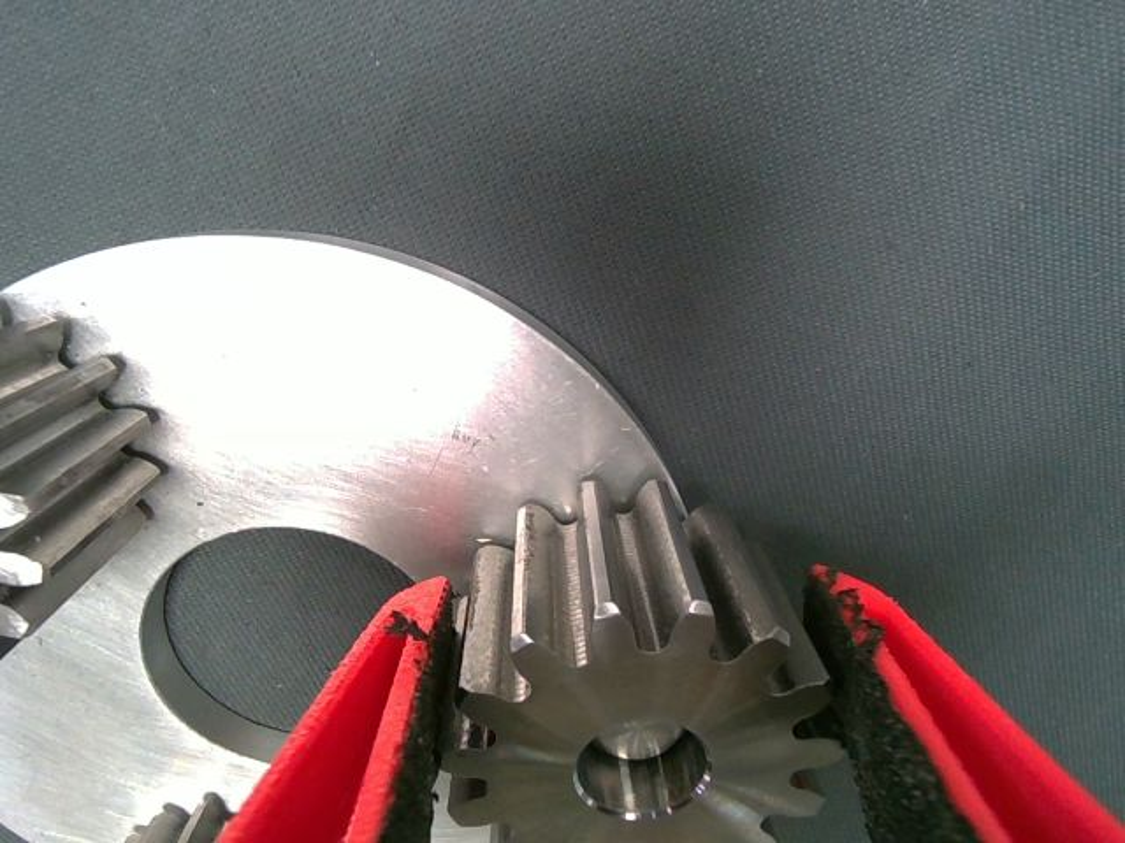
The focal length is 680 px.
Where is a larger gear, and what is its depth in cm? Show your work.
Position in the image: (619, 659)
Edges: (461, 659), (818, 659)
Size in pixels = 818 - 461 = 357 px
Real size ≈ 4.2 cm
Distance = focal length × real size / size in pixels = 680 × 4.2 / 357 = 8.0 cm
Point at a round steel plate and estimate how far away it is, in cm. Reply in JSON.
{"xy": [352, 422], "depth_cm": 9.8}
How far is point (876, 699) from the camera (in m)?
0.073
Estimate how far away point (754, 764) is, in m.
0.083
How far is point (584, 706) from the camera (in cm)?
7.7
